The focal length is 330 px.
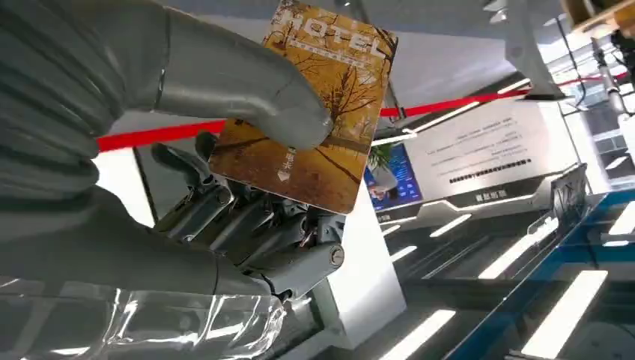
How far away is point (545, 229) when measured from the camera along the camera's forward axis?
3.60 meters

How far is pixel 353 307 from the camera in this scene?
339.4 cm

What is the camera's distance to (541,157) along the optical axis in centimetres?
531.7

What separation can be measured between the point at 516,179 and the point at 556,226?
2351 mm

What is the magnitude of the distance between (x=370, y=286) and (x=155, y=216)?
7.555 feet

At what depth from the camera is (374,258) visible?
3623mm

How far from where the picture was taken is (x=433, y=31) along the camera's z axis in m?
2.82

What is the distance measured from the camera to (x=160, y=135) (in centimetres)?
105.7

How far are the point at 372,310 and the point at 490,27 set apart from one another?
3132 millimetres

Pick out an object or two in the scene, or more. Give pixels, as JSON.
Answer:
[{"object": "hotel card", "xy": [352, 112]}]

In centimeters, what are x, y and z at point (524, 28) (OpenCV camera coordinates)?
(166.7, -123.8, 258.5)

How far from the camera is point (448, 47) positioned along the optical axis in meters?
3.26

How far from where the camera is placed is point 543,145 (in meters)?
5.25

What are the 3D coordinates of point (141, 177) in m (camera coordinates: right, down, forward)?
(-1.600, -0.047, 2.933)
